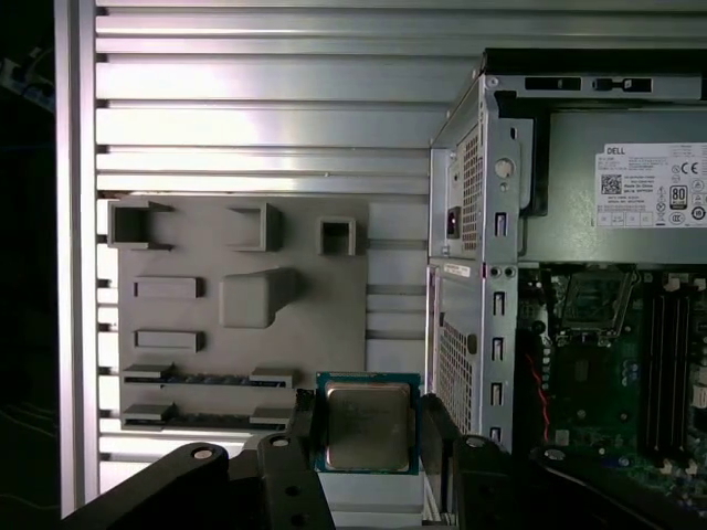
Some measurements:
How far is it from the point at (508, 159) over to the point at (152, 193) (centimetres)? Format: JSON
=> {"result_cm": 31.0}
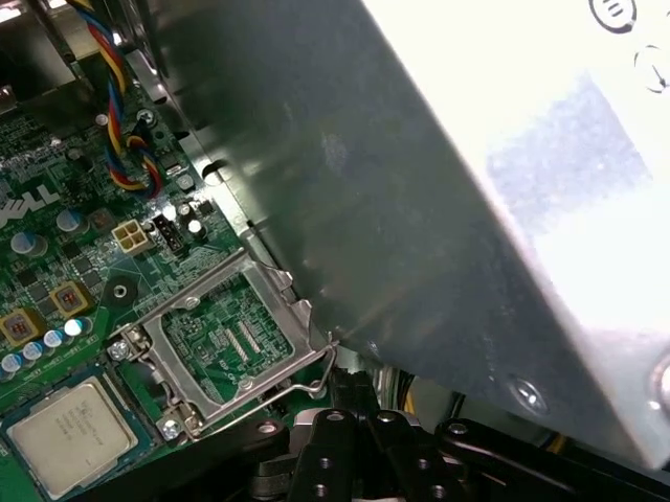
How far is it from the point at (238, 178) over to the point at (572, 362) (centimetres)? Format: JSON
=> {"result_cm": 12.9}
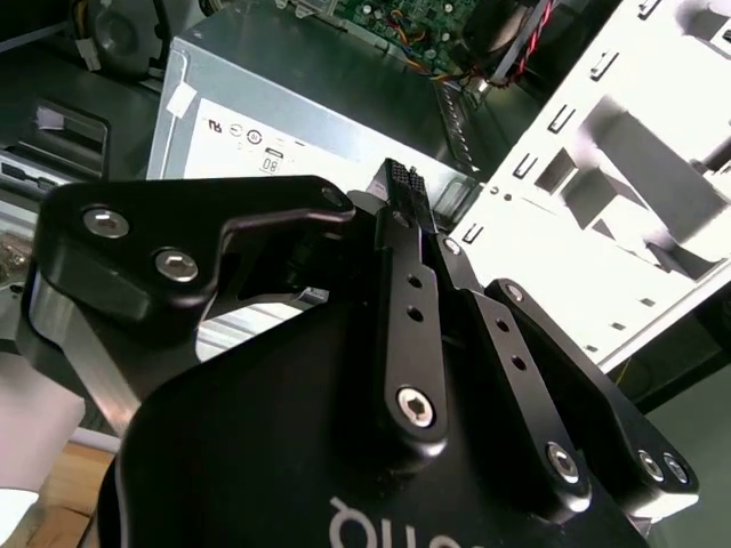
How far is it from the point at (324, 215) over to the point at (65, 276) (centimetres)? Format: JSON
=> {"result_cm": 5.7}
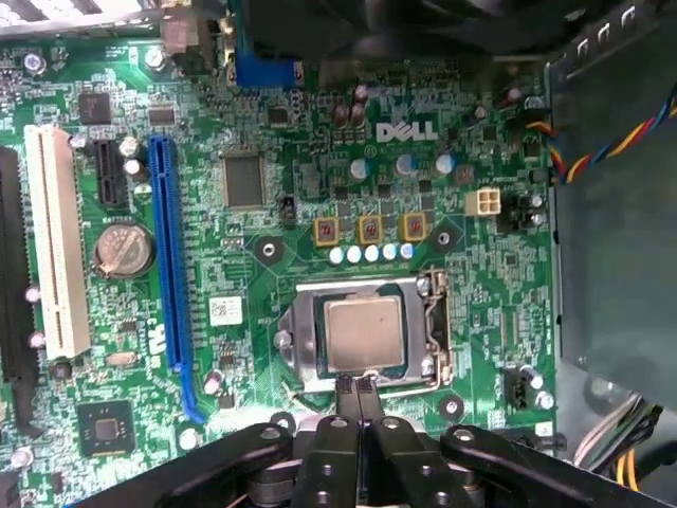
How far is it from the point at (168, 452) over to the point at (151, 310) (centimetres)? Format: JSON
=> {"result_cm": 6.0}
